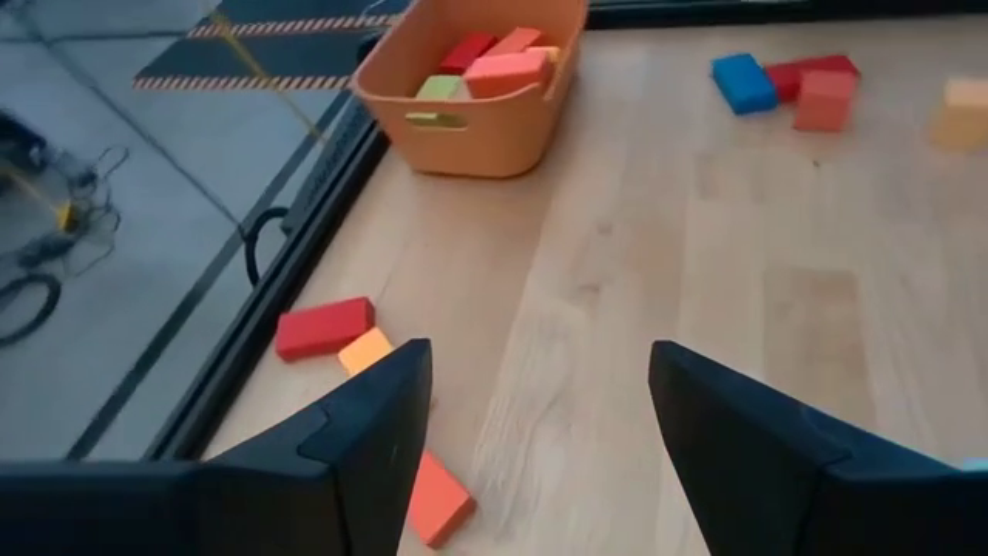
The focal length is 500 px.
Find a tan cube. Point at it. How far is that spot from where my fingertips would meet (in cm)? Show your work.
Where the fingertips would meet: pixel (544, 370), depth ≈ 11.0 cm
Tan cube: pixel (959, 130), depth ≈ 31.6 cm
Ahead = object depth − fingertip depth = 31.6 − 11.0 = 20.6 cm
Right of the fingertips ≈ 28.4 cm
Down from the fingertips ≈ -11.6 cm
Straight-line distance = √(ahead² + right² + down²) = √(20.6² + 28.4² + (-11.6)²) = 37.0 cm
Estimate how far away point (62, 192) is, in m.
2.064
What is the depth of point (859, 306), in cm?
27.1
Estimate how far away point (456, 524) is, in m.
0.236
